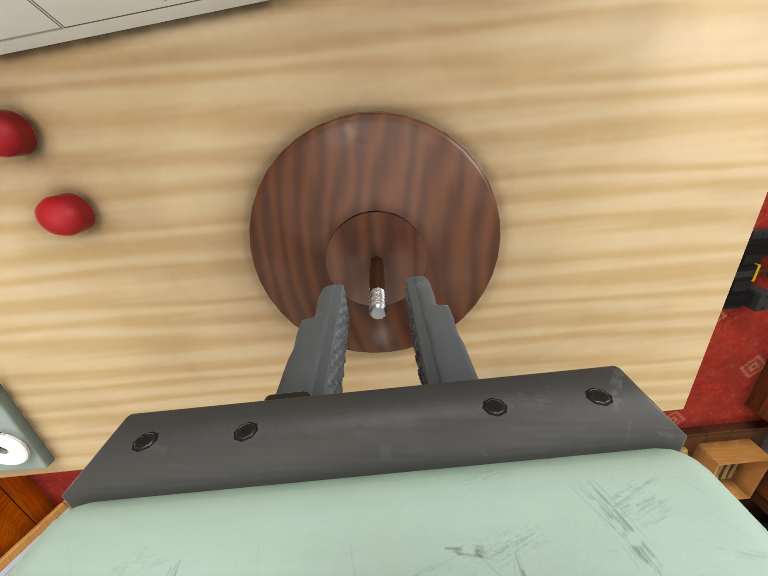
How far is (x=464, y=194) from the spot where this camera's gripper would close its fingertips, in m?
0.09

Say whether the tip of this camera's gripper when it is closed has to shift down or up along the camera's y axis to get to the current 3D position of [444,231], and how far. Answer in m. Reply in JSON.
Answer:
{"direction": "up", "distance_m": 0.039}

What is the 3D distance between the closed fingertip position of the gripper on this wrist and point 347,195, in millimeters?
66

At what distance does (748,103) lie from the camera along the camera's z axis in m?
0.20

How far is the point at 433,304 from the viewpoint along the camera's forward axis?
0.13m

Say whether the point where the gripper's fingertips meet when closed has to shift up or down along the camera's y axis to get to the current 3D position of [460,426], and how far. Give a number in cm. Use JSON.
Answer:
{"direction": "down", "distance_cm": 2.1}

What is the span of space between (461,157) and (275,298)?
0.15m

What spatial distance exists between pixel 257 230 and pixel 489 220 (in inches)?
5.57

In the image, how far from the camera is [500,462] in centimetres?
6.0

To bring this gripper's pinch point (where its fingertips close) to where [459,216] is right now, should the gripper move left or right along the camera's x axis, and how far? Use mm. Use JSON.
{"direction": "right", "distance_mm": 48}

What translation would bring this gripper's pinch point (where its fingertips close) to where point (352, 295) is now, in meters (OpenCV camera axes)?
(-0.016, -0.001, 0.049)

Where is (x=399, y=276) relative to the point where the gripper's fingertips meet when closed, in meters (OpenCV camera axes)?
(0.013, -0.012, 0.044)

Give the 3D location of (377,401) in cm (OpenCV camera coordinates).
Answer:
(-0.1, 2.4, 7.3)

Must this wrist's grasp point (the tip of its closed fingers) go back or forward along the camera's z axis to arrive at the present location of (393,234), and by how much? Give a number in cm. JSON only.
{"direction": "forward", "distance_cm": 3.2}

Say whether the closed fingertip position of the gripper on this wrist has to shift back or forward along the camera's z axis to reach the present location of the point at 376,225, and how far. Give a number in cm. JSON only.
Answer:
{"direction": "forward", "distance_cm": 3.0}

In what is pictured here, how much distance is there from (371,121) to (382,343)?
0.14m

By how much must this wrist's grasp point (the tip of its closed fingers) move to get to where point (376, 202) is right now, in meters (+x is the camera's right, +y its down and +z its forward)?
(-0.001, -0.054, 0.029)

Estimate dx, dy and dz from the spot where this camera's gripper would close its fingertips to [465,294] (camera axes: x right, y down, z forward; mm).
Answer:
(58, -1, 66)

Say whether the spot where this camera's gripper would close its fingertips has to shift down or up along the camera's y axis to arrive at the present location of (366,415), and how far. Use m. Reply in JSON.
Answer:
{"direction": "down", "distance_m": 0.021}

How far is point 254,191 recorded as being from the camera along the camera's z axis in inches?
8.50
